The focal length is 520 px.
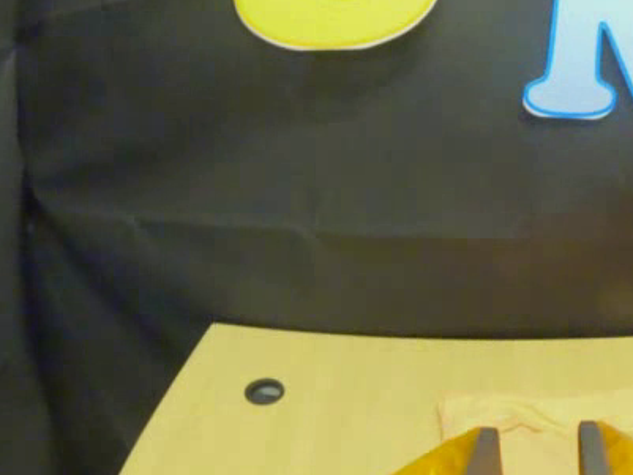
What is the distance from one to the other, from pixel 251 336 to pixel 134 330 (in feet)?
1.033

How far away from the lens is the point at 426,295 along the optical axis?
2.617 ft

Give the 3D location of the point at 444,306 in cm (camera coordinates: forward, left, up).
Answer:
(79.8, -20.4, -12.9)

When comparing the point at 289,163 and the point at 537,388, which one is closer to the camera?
the point at 537,388

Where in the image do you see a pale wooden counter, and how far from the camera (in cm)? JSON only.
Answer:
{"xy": [291, 453], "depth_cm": 64.1}

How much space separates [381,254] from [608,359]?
41.3 centimetres

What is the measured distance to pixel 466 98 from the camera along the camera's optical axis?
2.145 ft

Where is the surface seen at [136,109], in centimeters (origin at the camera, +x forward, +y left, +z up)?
(83.6, 33.8, 23.4)

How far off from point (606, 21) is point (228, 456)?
86.2 centimetres

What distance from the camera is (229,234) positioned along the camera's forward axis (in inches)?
33.81

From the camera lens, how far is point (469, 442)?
134 millimetres

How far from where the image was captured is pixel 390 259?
787 mm

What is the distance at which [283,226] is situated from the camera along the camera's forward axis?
821mm

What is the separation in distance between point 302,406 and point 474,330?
322 mm

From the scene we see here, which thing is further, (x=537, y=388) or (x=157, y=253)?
(x=157, y=253)

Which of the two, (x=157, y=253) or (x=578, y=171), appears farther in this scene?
(x=157, y=253)

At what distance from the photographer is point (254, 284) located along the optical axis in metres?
0.886

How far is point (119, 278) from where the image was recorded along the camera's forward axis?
0.990m
